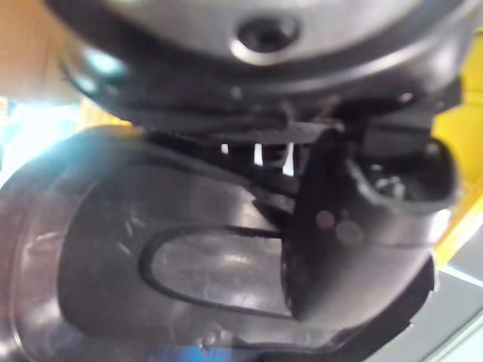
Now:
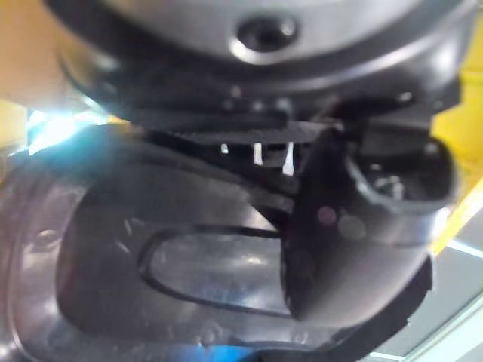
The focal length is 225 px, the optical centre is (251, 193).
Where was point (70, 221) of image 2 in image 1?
moved
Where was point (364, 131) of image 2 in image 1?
on the gripper
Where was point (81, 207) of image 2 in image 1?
moved
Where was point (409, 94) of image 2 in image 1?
on the gripper
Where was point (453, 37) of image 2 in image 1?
on the gripper
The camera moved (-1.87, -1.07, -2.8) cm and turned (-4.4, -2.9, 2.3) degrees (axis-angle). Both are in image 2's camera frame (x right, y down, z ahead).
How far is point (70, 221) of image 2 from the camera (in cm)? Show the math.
Match in image 1: it moved, so can't triangulate
Depth by eye ~ 8.6 cm
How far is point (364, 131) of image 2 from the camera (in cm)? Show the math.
Match in image 1: it moves with the camera, so can't triangulate
Depth by eye ~ 4.8 cm
